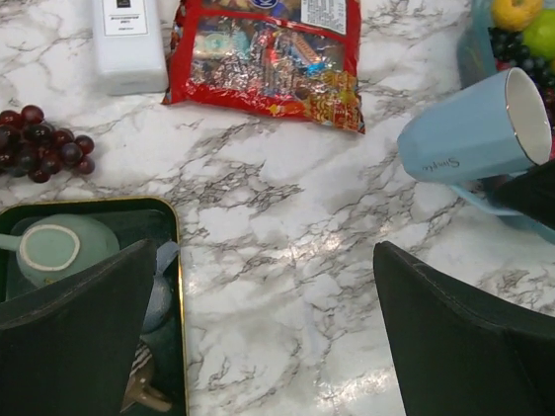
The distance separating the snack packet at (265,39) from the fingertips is 0.379 m.
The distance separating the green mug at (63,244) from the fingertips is 0.271 m.
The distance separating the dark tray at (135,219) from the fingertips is 0.310 m.
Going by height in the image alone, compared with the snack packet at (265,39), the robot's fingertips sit lower.
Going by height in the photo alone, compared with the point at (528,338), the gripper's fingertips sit higher.
